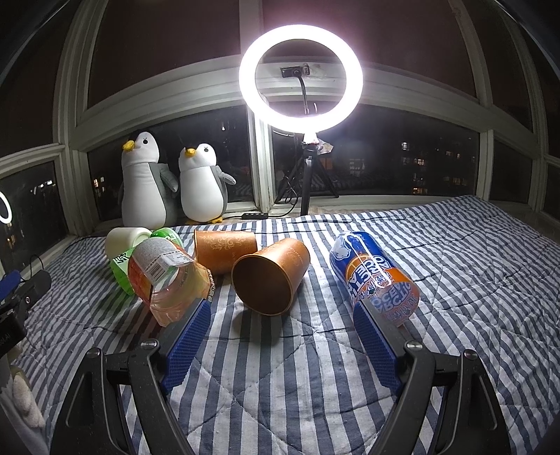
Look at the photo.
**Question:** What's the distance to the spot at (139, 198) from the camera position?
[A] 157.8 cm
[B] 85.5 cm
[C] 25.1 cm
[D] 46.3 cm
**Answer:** D

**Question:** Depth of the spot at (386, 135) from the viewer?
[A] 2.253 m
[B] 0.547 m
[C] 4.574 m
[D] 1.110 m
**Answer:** B

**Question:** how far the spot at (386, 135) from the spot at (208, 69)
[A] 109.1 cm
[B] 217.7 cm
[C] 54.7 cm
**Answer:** C

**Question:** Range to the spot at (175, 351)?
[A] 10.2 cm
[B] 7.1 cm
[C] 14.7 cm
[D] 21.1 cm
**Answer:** B

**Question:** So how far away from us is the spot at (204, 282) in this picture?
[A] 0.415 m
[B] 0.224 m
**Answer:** B

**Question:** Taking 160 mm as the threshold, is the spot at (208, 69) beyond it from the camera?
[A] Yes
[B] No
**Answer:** A

